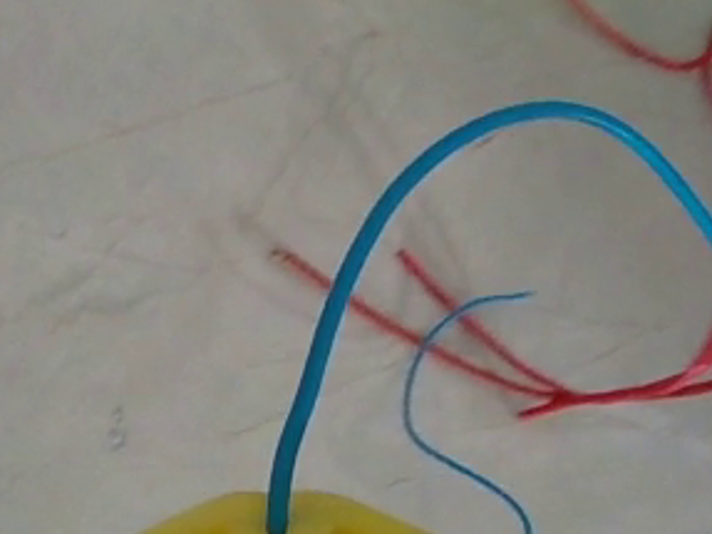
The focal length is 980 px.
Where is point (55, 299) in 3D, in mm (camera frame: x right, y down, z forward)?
(-88, 9, 282)

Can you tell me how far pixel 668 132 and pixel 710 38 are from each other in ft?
0.161

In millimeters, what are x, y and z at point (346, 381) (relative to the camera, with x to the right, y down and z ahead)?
(-4, 35, 308)

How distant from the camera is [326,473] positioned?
30.0 cm

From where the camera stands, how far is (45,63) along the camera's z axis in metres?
0.295

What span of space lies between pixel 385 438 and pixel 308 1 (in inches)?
5.85

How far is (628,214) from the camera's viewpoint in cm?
35.8

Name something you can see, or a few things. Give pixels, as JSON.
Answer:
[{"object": "blue cable", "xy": [554, 110]}]

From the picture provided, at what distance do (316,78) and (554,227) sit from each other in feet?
0.321

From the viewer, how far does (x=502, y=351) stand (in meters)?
0.326

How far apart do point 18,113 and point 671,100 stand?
9.44 inches

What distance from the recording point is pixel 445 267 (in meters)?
0.328

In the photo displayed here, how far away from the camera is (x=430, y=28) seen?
0.346 m

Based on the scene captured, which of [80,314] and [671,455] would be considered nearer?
[80,314]

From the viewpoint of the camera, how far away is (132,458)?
0.280 meters

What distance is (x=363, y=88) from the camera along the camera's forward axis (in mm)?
332

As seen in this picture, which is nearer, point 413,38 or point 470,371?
point 470,371
